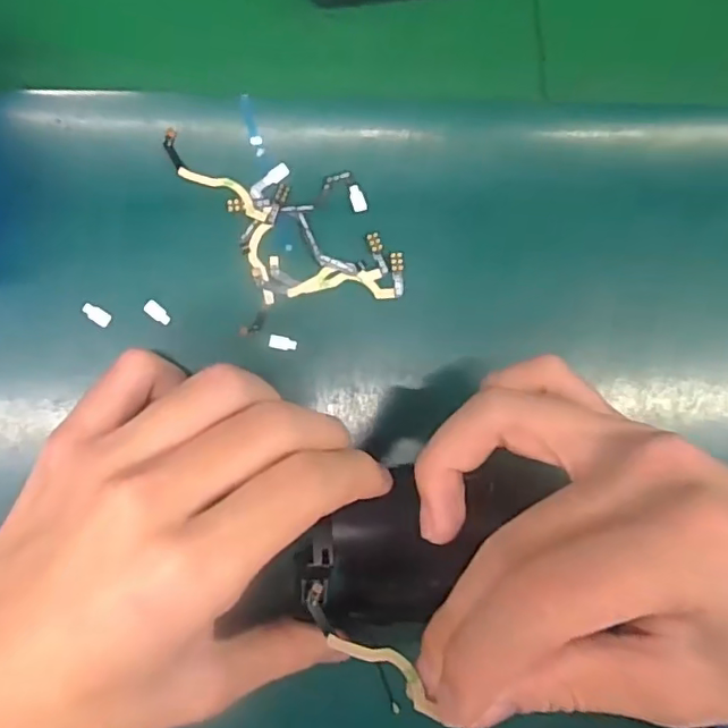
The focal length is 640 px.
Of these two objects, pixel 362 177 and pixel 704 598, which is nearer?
pixel 704 598

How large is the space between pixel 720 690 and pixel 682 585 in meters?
0.043

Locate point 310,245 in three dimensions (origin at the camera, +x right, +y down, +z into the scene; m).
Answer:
(-0.022, -0.047, 0.248)

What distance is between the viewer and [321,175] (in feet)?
0.821

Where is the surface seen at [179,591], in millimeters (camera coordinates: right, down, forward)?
(-47, 57, 158)

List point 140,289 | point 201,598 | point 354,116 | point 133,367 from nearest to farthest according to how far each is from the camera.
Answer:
1. point 201,598
2. point 133,367
3. point 140,289
4. point 354,116

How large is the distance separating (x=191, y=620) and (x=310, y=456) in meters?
0.054

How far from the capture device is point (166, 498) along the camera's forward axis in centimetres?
16.7

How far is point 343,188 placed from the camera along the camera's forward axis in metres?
0.252

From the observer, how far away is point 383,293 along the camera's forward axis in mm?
256

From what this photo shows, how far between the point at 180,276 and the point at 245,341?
0.035m

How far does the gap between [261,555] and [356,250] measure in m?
0.130

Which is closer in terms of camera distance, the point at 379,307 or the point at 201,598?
the point at 201,598

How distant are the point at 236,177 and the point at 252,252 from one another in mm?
30

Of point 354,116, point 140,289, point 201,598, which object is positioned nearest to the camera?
point 201,598

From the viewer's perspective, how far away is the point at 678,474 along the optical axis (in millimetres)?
176

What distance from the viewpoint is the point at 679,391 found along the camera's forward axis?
28.5 centimetres

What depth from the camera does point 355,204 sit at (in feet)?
0.829

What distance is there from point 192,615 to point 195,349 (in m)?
0.106

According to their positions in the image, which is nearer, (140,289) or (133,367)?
(133,367)

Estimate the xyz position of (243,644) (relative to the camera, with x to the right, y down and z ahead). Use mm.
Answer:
(-40, 91, 206)

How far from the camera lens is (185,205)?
9.28 inches

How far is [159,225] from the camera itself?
23.3 centimetres
